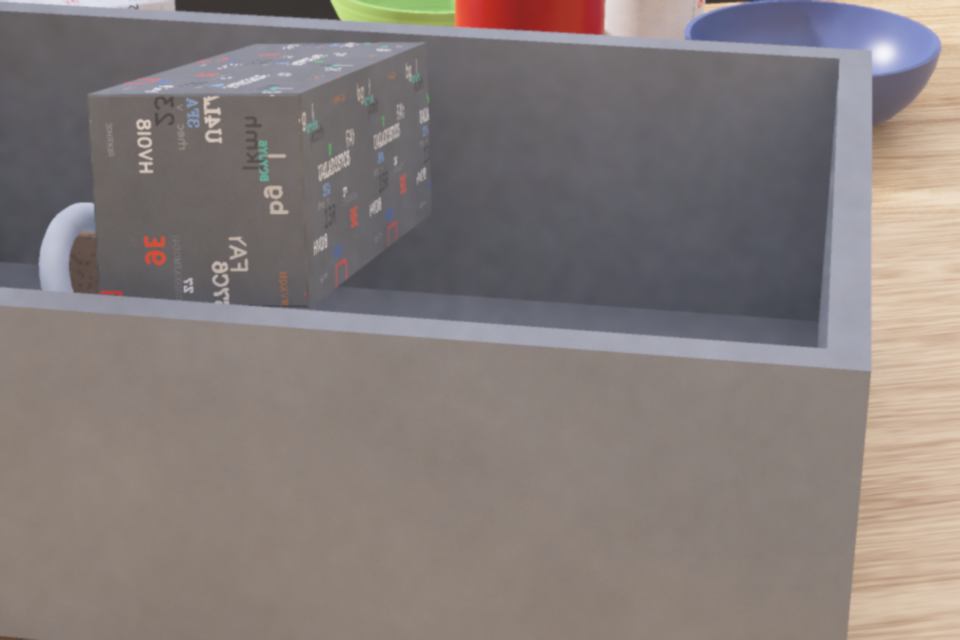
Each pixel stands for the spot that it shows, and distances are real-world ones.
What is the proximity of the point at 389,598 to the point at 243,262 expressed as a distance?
115 millimetres

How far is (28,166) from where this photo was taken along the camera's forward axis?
99.4 cm

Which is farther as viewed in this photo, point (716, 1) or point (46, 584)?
point (716, 1)

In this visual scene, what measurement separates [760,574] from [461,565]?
92mm

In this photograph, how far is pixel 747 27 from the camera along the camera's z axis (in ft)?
4.075

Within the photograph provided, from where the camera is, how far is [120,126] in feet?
2.346

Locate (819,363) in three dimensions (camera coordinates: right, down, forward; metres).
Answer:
(0.099, 0.013, 0.662)

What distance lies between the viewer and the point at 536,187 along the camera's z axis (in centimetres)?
96.0

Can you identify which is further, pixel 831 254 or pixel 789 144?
pixel 789 144

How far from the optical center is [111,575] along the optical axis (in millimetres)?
729

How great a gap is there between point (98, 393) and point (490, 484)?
12.4cm

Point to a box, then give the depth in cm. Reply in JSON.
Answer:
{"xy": [259, 171], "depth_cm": 71.0}

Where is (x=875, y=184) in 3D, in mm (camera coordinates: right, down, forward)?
(195, -67, 1124)

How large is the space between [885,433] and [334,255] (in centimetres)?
25.5

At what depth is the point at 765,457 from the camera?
0.674 meters

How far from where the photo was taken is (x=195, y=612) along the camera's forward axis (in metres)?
0.729

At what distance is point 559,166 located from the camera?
3.133ft

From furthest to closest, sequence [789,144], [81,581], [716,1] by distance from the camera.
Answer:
[716,1] → [789,144] → [81,581]
